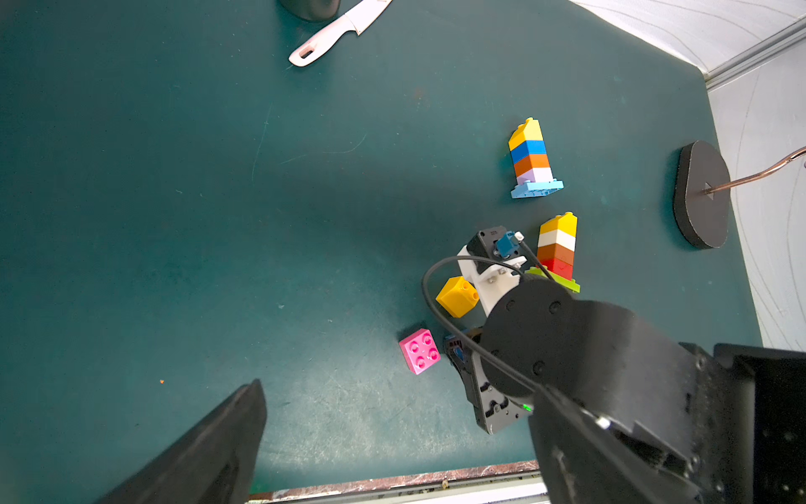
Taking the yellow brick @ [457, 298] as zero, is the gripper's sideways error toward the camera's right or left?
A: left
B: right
A

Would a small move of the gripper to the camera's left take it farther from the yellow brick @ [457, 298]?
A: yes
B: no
A

